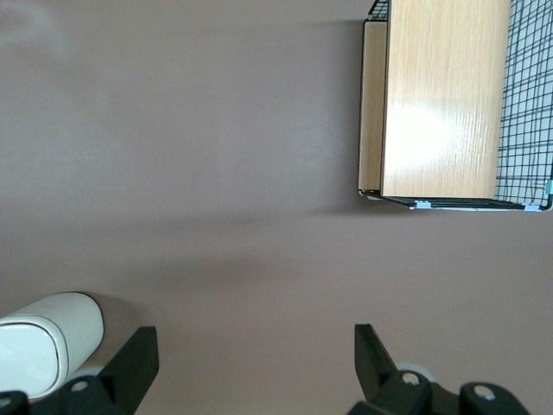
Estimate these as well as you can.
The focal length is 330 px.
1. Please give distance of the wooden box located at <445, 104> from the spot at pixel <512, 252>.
Approx. 359mm.
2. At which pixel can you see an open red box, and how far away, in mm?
The camera can't see the open red box from here.
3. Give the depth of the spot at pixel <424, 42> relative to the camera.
Approx. 434mm.
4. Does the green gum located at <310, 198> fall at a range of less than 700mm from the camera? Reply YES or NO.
I can't spot any green gum.
